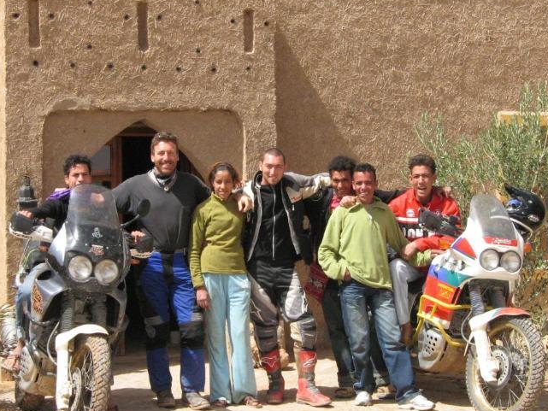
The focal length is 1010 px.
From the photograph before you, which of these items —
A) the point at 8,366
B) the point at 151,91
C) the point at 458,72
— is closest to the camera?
the point at 8,366

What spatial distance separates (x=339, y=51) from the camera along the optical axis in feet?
30.8

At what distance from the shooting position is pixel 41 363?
5641 mm

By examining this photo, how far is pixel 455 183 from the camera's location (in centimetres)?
777

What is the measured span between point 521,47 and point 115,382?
534 centimetres

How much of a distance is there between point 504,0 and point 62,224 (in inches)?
231

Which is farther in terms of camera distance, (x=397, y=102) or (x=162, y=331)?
(x=397, y=102)

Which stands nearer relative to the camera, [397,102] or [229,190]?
[229,190]

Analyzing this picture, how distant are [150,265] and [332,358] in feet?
9.50

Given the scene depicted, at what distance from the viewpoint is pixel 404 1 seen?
9630 mm

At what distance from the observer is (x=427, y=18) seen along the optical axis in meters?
9.74

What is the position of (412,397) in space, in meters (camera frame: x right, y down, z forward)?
(0.89, 1.24, 6.59)

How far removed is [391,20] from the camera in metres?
9.58

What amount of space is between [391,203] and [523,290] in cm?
141

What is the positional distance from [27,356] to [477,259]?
2756mm

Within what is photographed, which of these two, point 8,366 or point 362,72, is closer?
point 8,366

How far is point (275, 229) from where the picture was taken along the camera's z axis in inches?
262

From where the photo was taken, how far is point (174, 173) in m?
6.52

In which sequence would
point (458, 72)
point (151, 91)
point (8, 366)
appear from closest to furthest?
point (8, 366)
point (151, 91)
point (458, 72)

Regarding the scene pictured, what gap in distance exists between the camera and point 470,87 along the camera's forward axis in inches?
391

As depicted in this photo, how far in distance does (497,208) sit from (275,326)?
64.6 inches

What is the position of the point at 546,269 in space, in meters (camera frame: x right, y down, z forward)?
(2.07, 0.49, 7.78)

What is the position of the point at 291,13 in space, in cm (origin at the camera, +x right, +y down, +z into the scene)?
(16, -175, 916)
